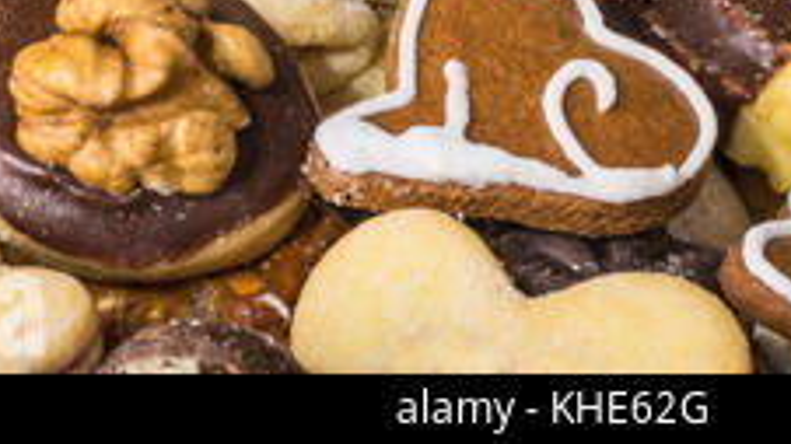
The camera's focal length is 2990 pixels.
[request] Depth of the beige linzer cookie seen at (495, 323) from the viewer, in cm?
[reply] 32.4 cm.
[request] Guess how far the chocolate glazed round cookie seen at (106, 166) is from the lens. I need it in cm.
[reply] 32.4 cm.
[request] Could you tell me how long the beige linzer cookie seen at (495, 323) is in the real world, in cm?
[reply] 4.8 cm.
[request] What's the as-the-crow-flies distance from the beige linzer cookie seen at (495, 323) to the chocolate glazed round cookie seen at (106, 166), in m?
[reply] 0.045 m.
